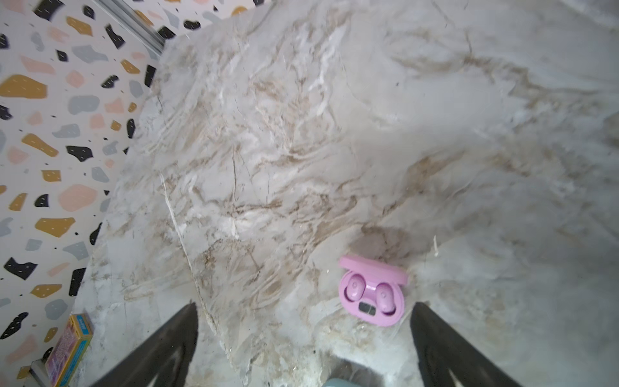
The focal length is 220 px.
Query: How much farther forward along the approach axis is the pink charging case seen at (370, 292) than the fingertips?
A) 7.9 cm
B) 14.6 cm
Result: A)
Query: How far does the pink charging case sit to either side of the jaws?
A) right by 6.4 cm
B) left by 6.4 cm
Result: A)
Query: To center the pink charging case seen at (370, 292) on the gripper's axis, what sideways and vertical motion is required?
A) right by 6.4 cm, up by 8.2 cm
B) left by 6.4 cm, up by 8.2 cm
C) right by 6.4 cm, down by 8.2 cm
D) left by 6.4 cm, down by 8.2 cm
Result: C)
